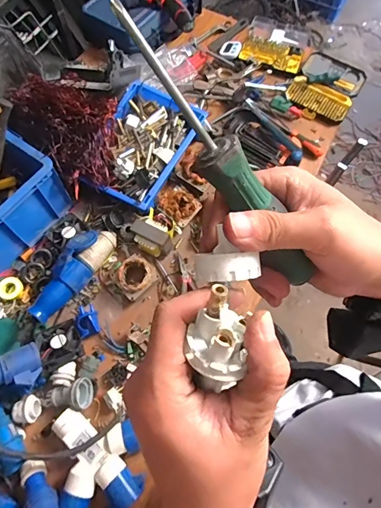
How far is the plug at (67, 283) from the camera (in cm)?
78.9
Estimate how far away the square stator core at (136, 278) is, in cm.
81.3
